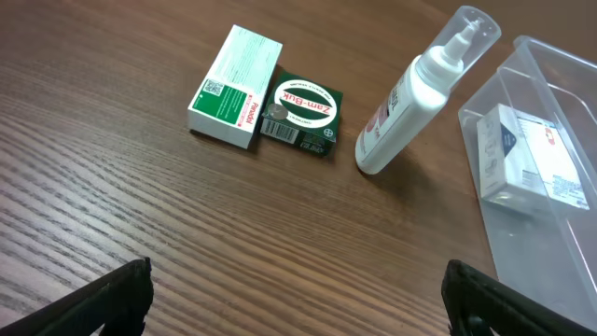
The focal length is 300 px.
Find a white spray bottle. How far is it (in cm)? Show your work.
Position in the image: (420, 93)
Edges: (403, 75), (442, 107)
Apparent span = √((442 - 403)² + (107 - 75)²) = 50 px
Actual span ≈ 3.4 cm
Depth = focal length × actual span / apparent span = 300 × 3.4 / 50 = 20.4 cm
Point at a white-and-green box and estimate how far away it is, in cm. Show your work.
Position in the image: (227, 103)
Edges: (207, 75), (265, 96)
Apparent span = √((265 - 207)² + (96 - 75)²) = 62 px
Actual span ≈ 4.9 cm
Depth = focal length × actual span / apparent span = 300 × 4.9 / 62 = 23.7 cm
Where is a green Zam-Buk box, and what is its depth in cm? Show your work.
Position in the image: (301, 112)
Edges: (267, 100), (338, 127)
Apparent span = √((338 - 267)² + (127 - 100)²) = 76 px
Actual span ≈ 6.4 cm
Depth = focal length × actual span / apparent span = 300 × 6.4 / 76 = 25.3 cm
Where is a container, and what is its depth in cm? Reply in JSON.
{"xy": [542, 83], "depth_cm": 25.6}
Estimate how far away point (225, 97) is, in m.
0.237
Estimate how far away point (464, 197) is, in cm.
29.7
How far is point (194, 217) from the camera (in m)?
0.209
